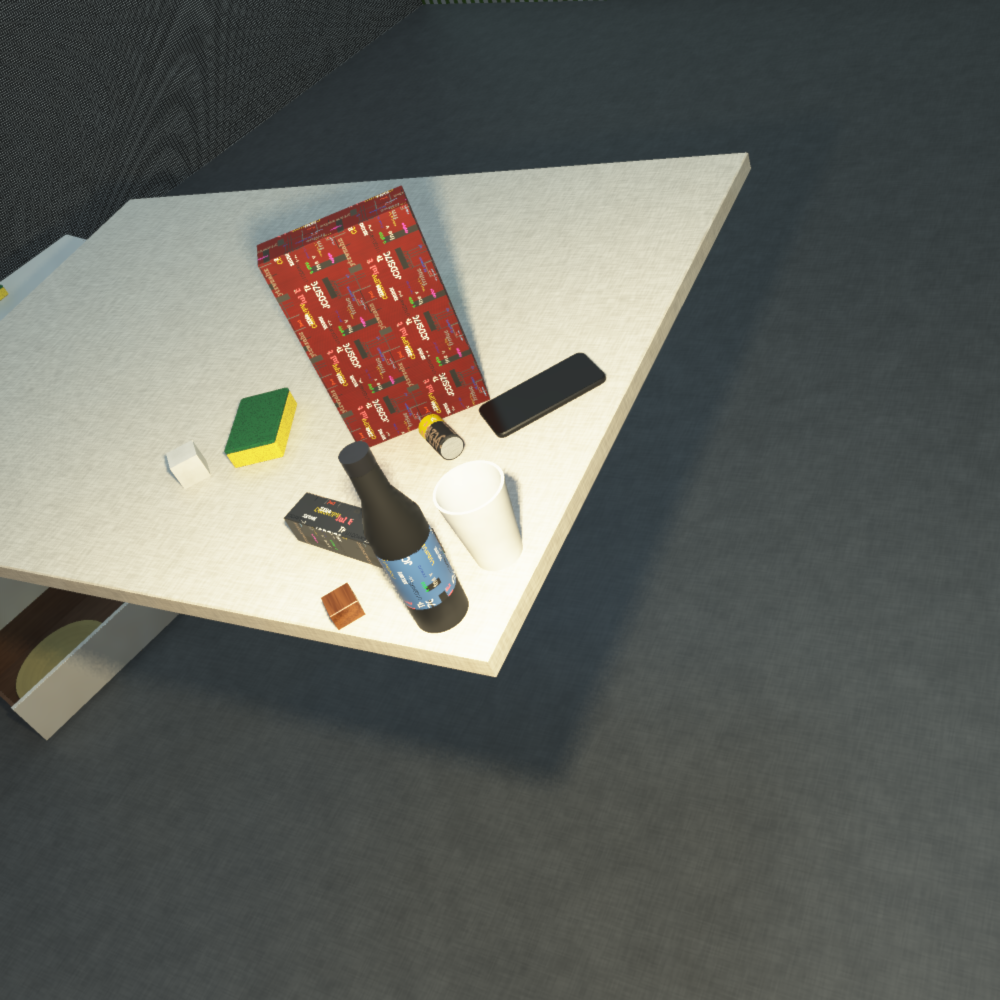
What's the distance between the phone at (541, 394) and the surface at (217, 352)? Give it in feet.
2.0
what is distance of the cup at (484, 523) to the camera
Give it in feet.
3.5
Let me know the depth of the bottle at (405, 545). Give it in feet.
3.3
If I'm looking through this camera, how far away is the phone at (541, 394)? Give it in feet.
4.3
What depth does the camera see the box at (374, 317) at? Give it in feet.
4.1
When you look at this picture and think about how far things are from the camera, which would you say is nearer, the surface at (149, 401) or the surface at (414, 111)?
surface at (149, 401)
